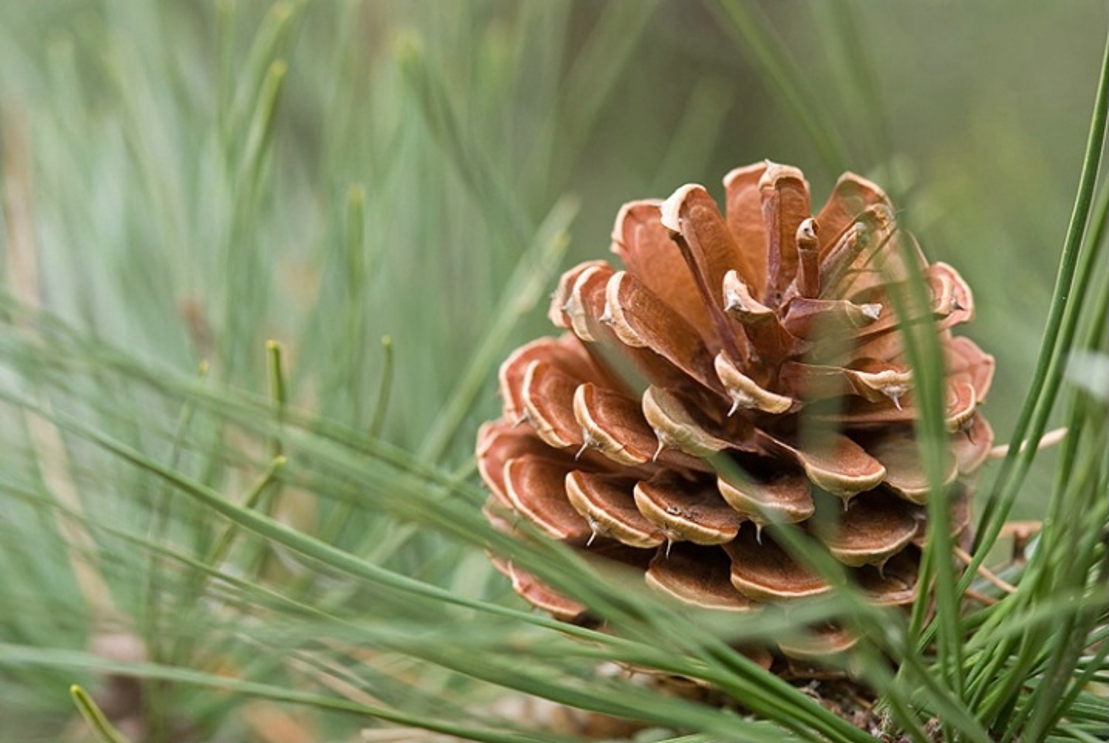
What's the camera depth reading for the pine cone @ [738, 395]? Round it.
9 in.

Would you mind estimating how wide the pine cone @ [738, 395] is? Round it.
3 in.

